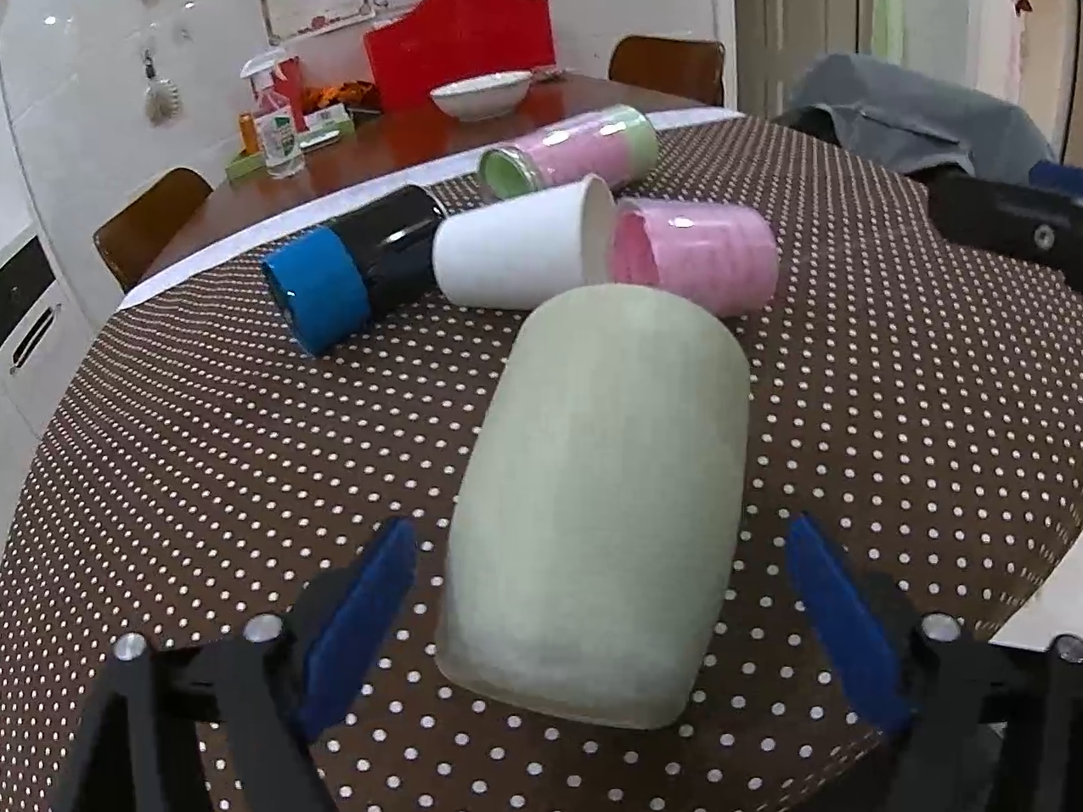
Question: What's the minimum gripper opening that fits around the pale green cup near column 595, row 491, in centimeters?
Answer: 6.8 cm.

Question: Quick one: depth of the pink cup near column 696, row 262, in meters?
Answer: 0.226 m.

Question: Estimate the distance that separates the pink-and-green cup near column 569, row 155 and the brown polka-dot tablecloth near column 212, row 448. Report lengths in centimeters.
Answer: 29.6 cm.

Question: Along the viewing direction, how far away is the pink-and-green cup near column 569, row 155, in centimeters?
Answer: 34.2 cm.

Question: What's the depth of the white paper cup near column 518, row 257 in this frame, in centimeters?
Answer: 24.6 cm.

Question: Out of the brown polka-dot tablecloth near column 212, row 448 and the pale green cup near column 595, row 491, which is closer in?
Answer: The pale green cup.

